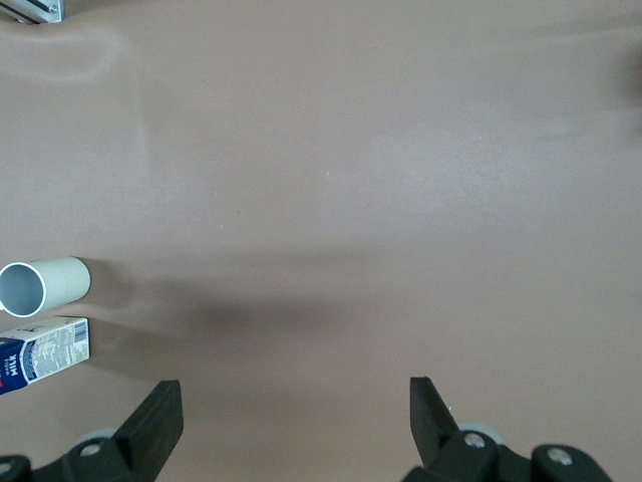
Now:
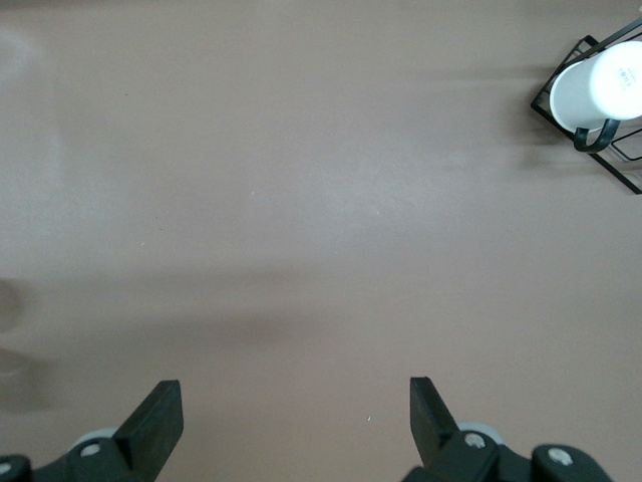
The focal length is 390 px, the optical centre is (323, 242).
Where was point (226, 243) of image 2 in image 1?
[301, 225]
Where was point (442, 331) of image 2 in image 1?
[534, 319]
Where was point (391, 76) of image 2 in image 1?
[477, 39]
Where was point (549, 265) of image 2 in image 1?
out of view
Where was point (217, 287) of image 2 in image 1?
[293, 269]
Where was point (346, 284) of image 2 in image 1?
[426, 267]
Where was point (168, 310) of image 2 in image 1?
[246, 291]
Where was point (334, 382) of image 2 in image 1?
[413, 368]
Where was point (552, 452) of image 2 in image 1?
on the gripper
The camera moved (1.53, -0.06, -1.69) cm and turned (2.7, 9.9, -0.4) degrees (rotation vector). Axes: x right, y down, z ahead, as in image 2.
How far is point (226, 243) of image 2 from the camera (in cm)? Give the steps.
In image 1: (301, 225)
Lens distortion: small
Without the rotation = (301, 225) rotated by (-2.7, -9.9, 0.4) degrees = (232, 243)
Disparity in x = 232 - 226 = 6 px, too small to triangulate
Estimated depth ~ 59.0 cm
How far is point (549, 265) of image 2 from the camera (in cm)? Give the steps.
In image 1: out of view, so can't triangulate
Estimated depth ~ 59.6 cm
